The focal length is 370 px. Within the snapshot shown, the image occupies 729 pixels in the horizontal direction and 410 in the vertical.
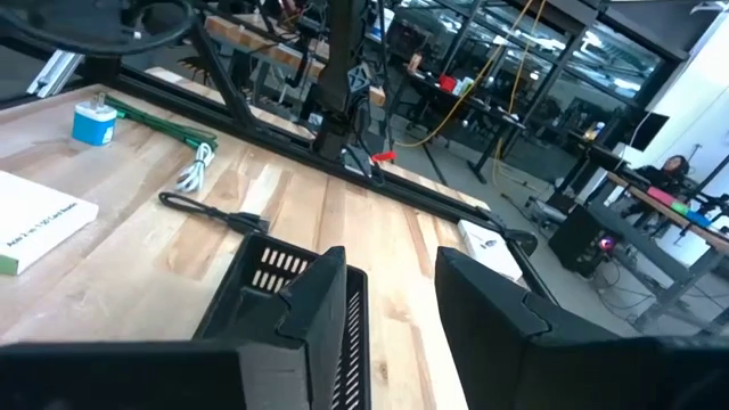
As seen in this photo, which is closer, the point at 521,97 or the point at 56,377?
the point at 56,377

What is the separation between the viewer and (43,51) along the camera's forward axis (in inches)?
20.82

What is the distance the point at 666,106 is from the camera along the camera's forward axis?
4.255 meters

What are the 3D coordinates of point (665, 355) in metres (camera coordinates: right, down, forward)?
(0.029, 0.015, 0.036)

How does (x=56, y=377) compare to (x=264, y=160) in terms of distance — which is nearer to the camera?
(x=56, y=377)

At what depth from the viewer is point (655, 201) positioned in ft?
9.639

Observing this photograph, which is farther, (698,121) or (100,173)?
(698,121)

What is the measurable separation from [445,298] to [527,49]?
469.0 cm

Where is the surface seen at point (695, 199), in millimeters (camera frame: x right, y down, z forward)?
(3011, -18, 3330)

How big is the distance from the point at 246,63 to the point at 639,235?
3166mm

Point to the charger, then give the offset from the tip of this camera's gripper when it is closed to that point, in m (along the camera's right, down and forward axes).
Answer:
[92,123], offset (-0.309, -0.105, 0.297)

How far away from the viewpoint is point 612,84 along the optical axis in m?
4.298

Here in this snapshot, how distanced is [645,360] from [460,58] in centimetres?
443.9

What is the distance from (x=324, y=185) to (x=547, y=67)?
4440 mm

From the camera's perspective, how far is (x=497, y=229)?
70.4cm

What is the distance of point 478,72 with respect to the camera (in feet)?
13.439

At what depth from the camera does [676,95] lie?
13.816ft

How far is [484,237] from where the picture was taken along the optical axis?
2.121ft

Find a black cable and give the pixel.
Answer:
[212, 211]
